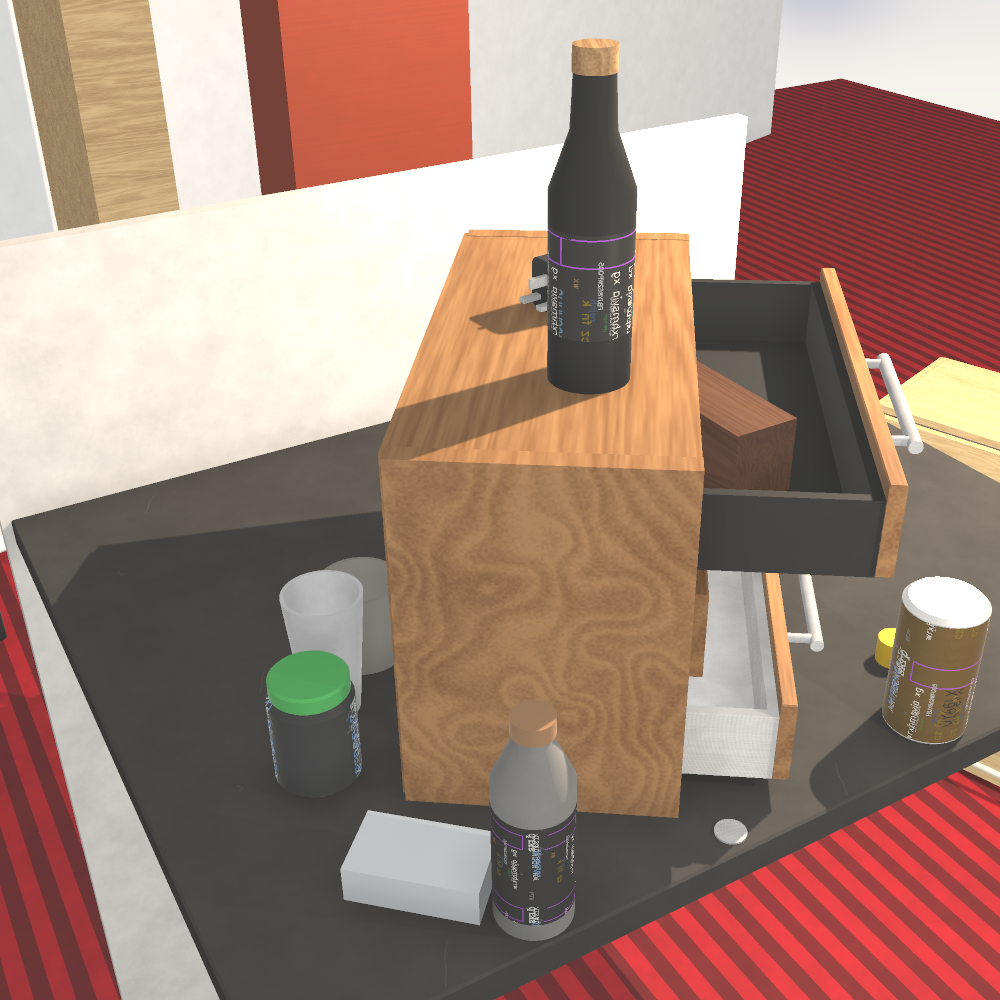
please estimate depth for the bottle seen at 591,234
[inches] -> 32.8
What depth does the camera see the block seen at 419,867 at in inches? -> 34.2
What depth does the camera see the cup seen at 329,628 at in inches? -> 38.8
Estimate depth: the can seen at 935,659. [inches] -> 38.0
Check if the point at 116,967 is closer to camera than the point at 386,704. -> No
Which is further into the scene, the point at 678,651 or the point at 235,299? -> point at 235,299
